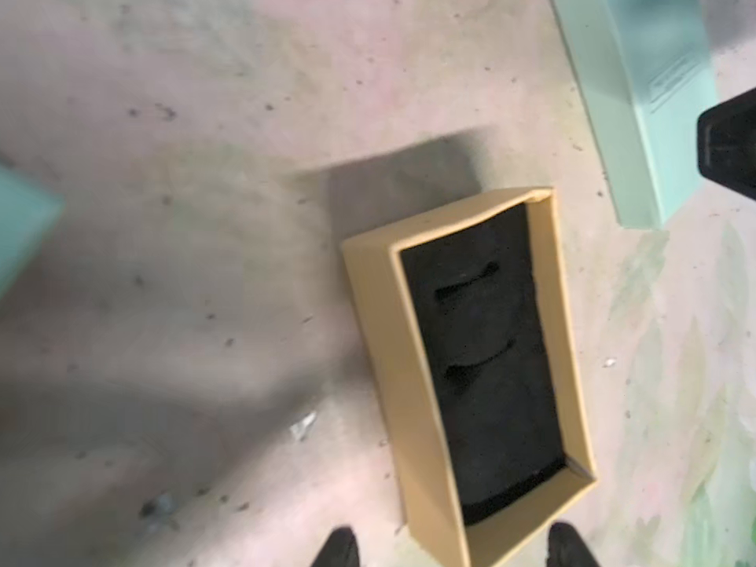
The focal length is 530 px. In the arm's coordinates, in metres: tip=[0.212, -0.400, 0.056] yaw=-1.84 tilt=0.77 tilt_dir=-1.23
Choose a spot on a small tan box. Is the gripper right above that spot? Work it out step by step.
Small tan box: at (456, 541)
Spot straight below the gripper: (352, 453)
Offset right in the image: about 0.013 m
Offset up in the image: about -0.015 m
Image right, in the arm's axes = (cos(yaw), sin(yaw)) = (cos(-1.84), sin(-1.84)) = (-0.266, -0.964)
Image up, in the arm's axes = (-sin(yaw), cos(yaw)) = (0.964, -0.266)
Move = offset right * image right + offset up * image up = 0.013 * (-0.266, -0.964) + (-0.015) * (0.964, -0.266) = (-0.018, -0.009) m
Goal = tip + move = (0.212, -0.400) + (-0.018, -0.009) = (0.194, -0.409) m
Length of the move = sqrt((-0.018)^2 + (-0.009)^2) = 0.02012 m
Lined up (within 0.02 m)? 0.02012 >= 0.02, so no
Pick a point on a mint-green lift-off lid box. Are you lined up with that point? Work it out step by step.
Mint-green lift-off lid box: at (623, 1)
Spot straight below the gripper: (352, 453)
Offset right in the image: about 0.076 m
Offset up in the image: about 0.108 m
Image right, in the arm's axes = (cos(yaw), sin(yaw)) = (cos(-1.84), sin(-1.84)) = (-0.266, -0.964)
Image up, in the arm's axes = (-sin(yaw), cos(yaw)) = (0.964, -0.266)
Move = offset right * image right + offset up * image up = 0.076 * (-0.266, -0.964) + 0.108 * (0.964, -0.266) = (0.084, -0.102) m
Goal = tip + move = (0.212, -0.400) + (0.084, -0.102) = (0.296, -0.502) m
Length of the move = sqrt(0.084^2 + (-0.102)^2) = 0.132 m
Lined up (within 0.02 m)? 0.132 >= 0.02, so no
